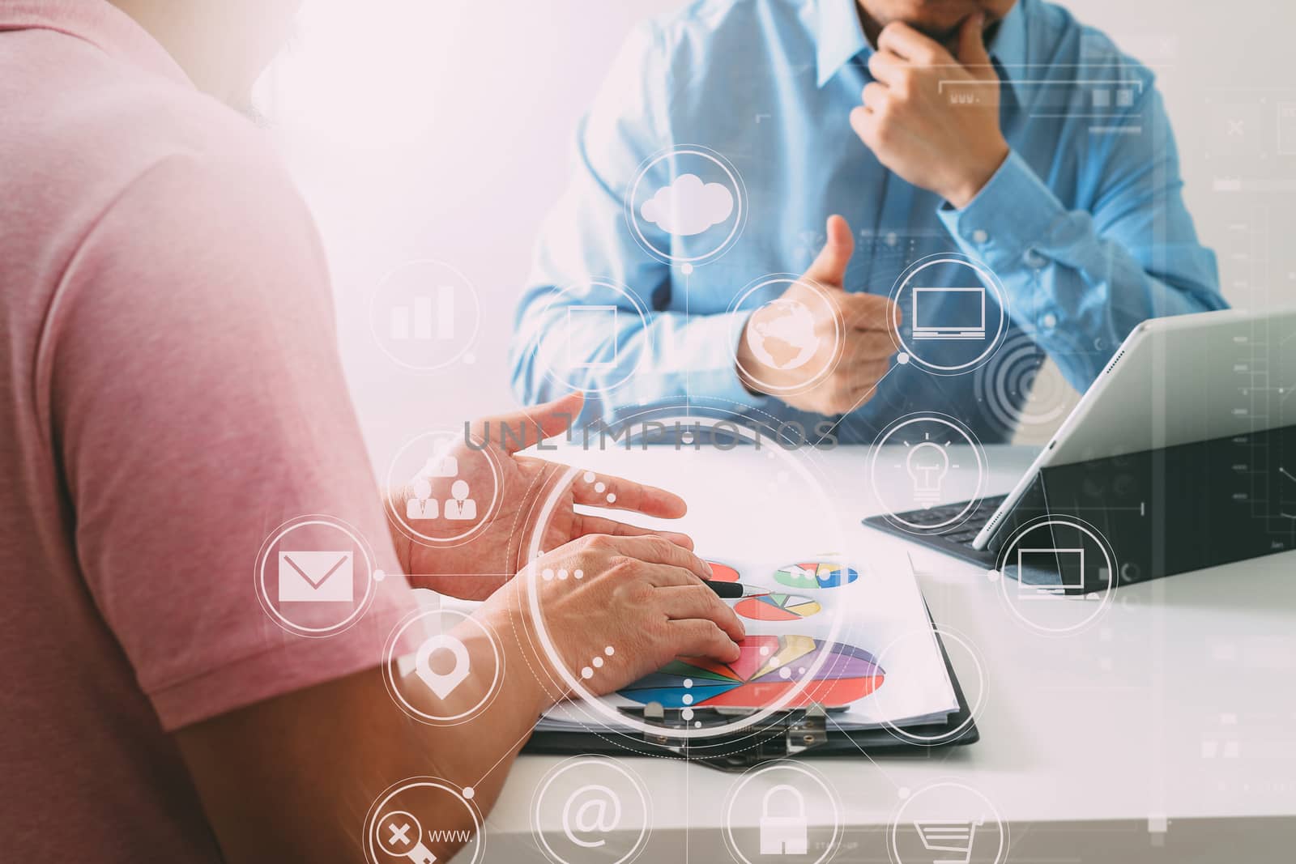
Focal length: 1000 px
Q1. Compute the norm of the vector from the document with pie chart at (807, 650) to pixel (574, 680). Give it in centimeters. Roughly is fine. Tell me briefly.
A1. approx 12 cm

Q2. Compute the norm of the vector from pixel (981, 477) to pixel (1225, 143). Give it in centimeters. Roughly is fine. Tell me briefly.
A2. approx 27 cm

Q3. How much more distant than the document with pie chart at (807, 650) is pixel (981, 477) (centimeters)? Roughly is fine. Tell me briefly.
A3. Approximately 18 cm.

Q4. Is pixel (574, 680) located more distant from the camera compared to pixel (1225, 143)?
A4. No.

Q5. Distance of pixel (626, 487) from the lens (centimeters)? Roughly is fine. Tell me briefly.
A5. Pixel (626, 487) sits about 62 cm away.

